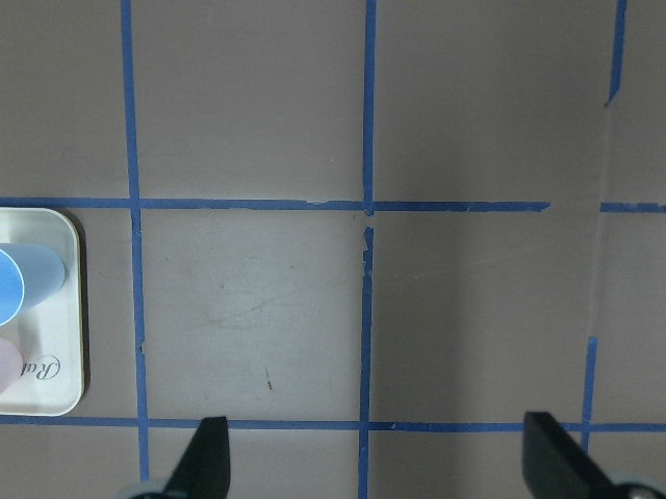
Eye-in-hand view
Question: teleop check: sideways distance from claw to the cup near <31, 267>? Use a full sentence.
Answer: In the left-right direction, the cup near <31, 267> is displaced from the claw by 293 millimetres left.

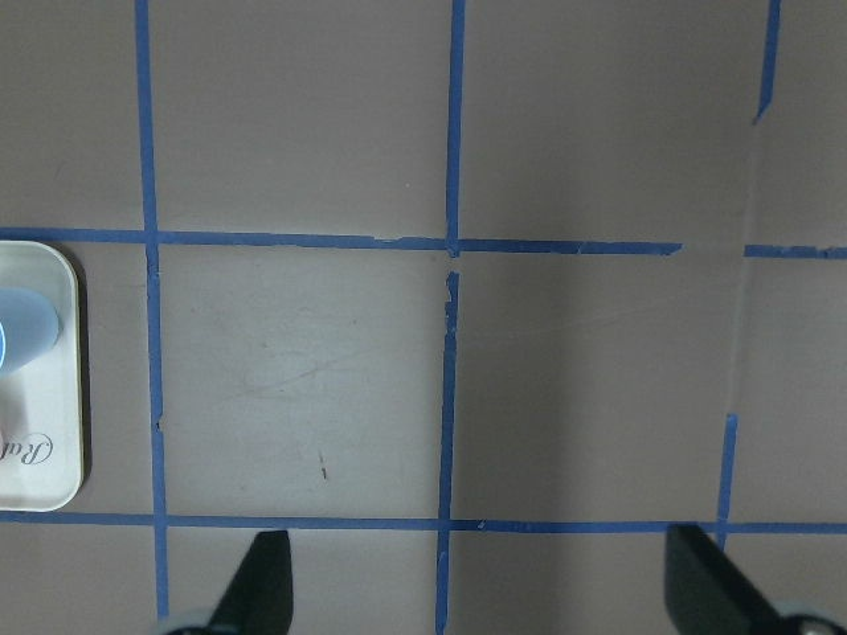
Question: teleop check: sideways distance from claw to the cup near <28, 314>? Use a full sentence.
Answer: In the left-right direction, the cup near <28, 314> is displaced from the claw by 308 millimetres left.

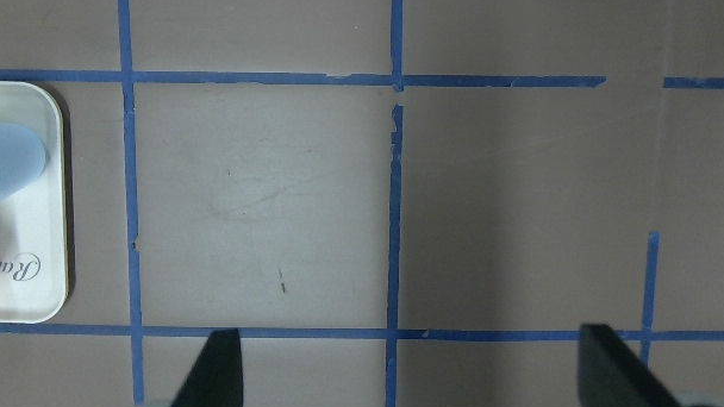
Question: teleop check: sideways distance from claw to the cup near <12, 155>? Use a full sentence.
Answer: In the left-right direction, the cup near <12, 155> is displaced from the claw by 295 millimetres left.

